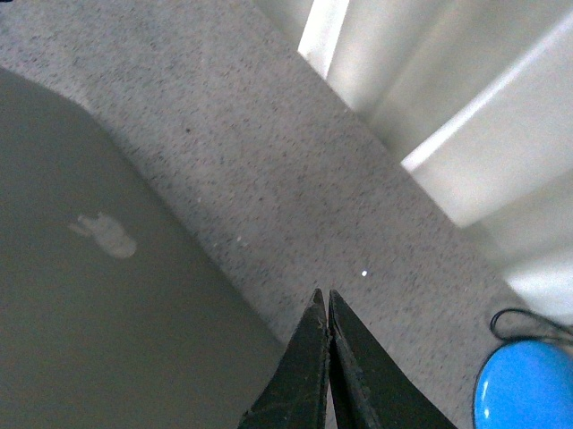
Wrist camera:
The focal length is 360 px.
<question>For this image, determine the depth of pixel <462, 129>. Answer in a sentence.</question>
<answer>That's 294 millimeters.</answer>
<question>What's the camera's distance to pixel <218, 81>? Answer in a sentence.</question>
<answer>That's 361 millimeters.</answer>
<question>Compare the depth of pixel <98, 138> and pixel <214, 111>; which is closer to the camera? Answer in a sentence.</question>
<answer>Pixel <98, 138> is the nearer one.</answer>
<question>Is pixel <157, 155> located more distant from the camera compared to pixel <341, 357>? Answer yes or no.</question>
<answer>Yes.</answer>
<question>If I'm looking through this camera, how far away is pixel <378, 382>? Answer in a sentence.</question>
<answer>That's 65 millimeters.</answer>
<question>what's the real distance pixel <378, 382> to pixel <214, 111>
Tell me briefly.</question>
<answer>About 324 millimeters, straight-line.</answer>
